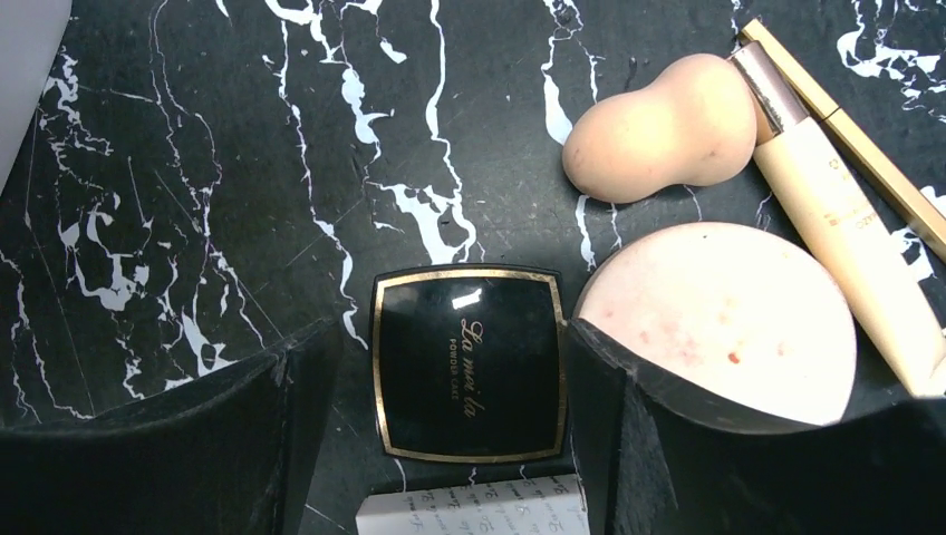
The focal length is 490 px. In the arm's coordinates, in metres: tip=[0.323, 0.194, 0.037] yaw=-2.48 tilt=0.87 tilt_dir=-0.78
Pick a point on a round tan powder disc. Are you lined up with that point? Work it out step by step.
Round tan powder disc: at (718, 318)
Spot straight below the gripper: (450, 327)
Error right in the picture ≈ 0.084 m
Error up in the picture ≈ 0.003 m
Picture right, in the arm's axes = (cos(yaw), sin(yaw)) = (cos(-2.48), sin(-2.48)) = (-0.789, -0.614)
Picture up, in the arm's axes = (-sin(yaw), cos(yaw)) = (0.614, -0.789)
Move = error right * picture right + error up * picture up = 0.084 * (-0.789, -0.614) + 0.003 * (0.614, -0.789) = (-0.064, -0.054) m
New position = tip + move = (0.323, 0.194) + (-0.064, -0.054) = (0.259, 0.140) m
Length of the move = sqrt((-0.064)^2 + (-0.054)^2) = 0.084 m
Lined up (within 0.02 m)? 0.084 >= 0.02, so no
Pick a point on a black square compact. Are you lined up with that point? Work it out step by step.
Black square compact: at (469, 361)
Spot straight below the gripper: (450, 327)
Error right in the picture ≈ 0.006 m
Error up in the picture ≈ -0.011 m
Picture right, in the arm's axes = (cos(yaw), sin(yaw)) = (cos(-2.48), sin(-2.48)) = (-0.789, -0.614)
Picture up, in the arm's axes = (-sin(yaw), cos(yaw)) = (0.614, -0.789)
Move = error right * picture right + error up * picture up = 0.006 * (-0.789, -0.614) + (-0.011) * (0.614, -0.789) = (-0.011, 0.005) m
New position = tip + move = (0.323, 0.194) + (-0.011, 0.005) = (0.312, 0.199) m
Length of the move = sqrt((-0.011)^2 + 0.005^2) = 0.012 m
Lined up (within 0.02 m)? 0.012 < 0.02, so yes
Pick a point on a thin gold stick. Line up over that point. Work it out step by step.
Thin gold stick: at (853, 140)
Spot straight below the gripper: (450, 327)
Error right in the picture ≈ 0.128 m
Error up in the picture ≈ 0.059 m
Picture right, in the arm's axes = (cos(yaw), sin(yaw)) = (cos(-2.48), sin(-2.48)) = (-0.789, -0.614)
Picture up, in the arm's axes = (-sin(yaw), cos(yaw)) = (0.614, -0.789)
Move = error right * picture right + error up * picture up = 0.128 * (-0.789, -0.614) + 0.059 * (0.614, -0.789) = (-0.065, -0.125) m
New position = tip + move = (0.323, 0.194) + (-0.065, -0.125) = (0.258, 0.069) m
Length of the move = sqrt((-0.065)^2 + (-0.125)^2) = 0.141 m
Lined up before the move (within 0.02 m)? 0.141 >= 0.02, so no
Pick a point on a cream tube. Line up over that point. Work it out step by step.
Cream tube: at (837, 233)
Spot straight below the gripper: (450, 327)
Error right in the picture ≈ 0.118 m
Error up in the picture ≈ 0.028 m
Picture right, in the arm's axes = (cos(yaw), sin(yaw)) = (cos(-2.48), sin(-2.48)) = (-0.789, -0.614)
Picture up, in the arm's axes = (-sin(yaw), cos(yaw)) = (0.614, -0.789)
Move = error right * picture right + error up * picture up = 0.118 * (-0.789, -0.614) + 0.028 * (0.614, -0.789) = (-0.076, -0.095) m
New position = tip + move = (0.323, 0.194) + (-0.076, -0.095) = (0.247, 0.099) m
Length of the move = sqrt((-0.076)^2 + (-0.095)^2) = 0.122 m
Lined up before the move (within 0.02 m)? 0.122 >= 0.02, so no
